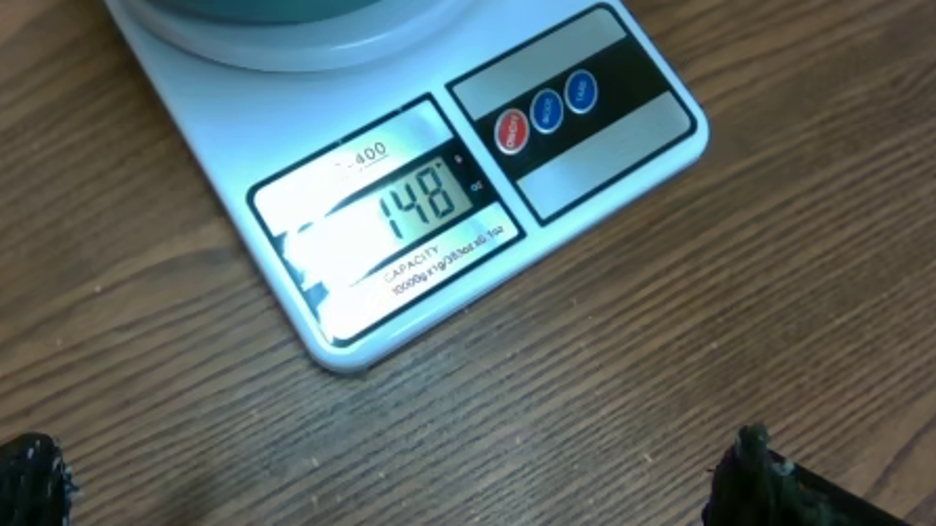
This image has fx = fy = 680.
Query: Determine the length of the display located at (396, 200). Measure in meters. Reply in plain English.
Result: Somewhere around 0.056 metres.
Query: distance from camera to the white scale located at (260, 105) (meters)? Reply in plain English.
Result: Roughly 0.215 metres from the viewpoint.
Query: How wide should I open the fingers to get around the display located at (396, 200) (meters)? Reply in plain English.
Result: About 0.021 metres, judging by the image.
